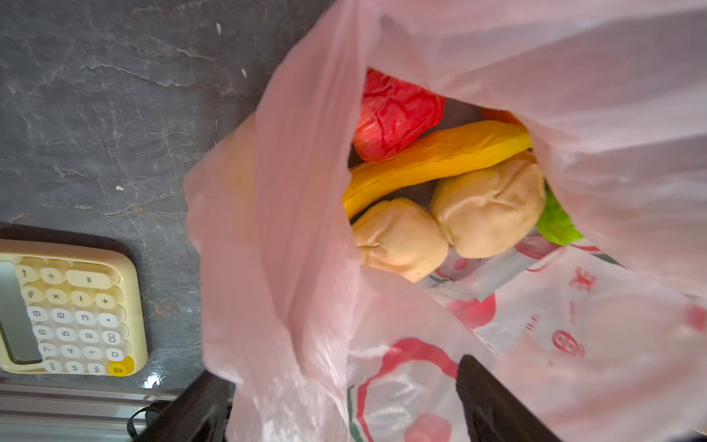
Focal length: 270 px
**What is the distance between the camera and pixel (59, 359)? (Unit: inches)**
Somewhere near 9.4 inches.

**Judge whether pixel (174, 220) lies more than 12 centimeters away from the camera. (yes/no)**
yes

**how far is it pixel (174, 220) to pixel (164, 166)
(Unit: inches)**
It comes to 1.7 inches.

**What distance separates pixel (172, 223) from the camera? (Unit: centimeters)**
That's 22.8 centimeters.

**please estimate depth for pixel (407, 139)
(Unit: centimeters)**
Approximately 18.1 centimeters.

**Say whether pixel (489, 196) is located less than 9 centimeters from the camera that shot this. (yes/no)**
no

